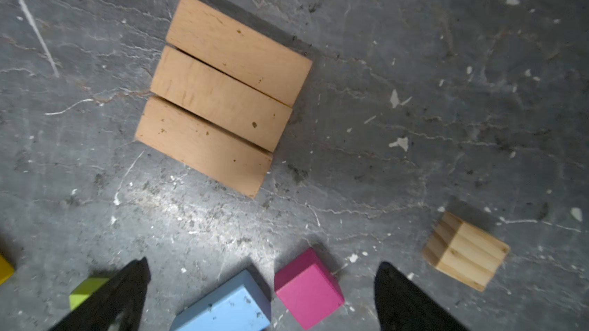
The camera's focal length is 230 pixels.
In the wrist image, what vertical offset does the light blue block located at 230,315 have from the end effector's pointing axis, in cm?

down: 6.3 cm

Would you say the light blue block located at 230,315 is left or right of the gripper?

left

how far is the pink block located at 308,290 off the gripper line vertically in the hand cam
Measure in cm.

down: 4.7 cm

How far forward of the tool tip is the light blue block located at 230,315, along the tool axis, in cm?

1.8 cm

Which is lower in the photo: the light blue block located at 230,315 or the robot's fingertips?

the light blue block located at 230,315

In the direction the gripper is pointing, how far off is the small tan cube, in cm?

2.6 cm

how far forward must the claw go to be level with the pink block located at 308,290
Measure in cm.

2.1 cm

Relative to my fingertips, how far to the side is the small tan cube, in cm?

right: 11.2 cm

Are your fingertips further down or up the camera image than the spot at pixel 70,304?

up

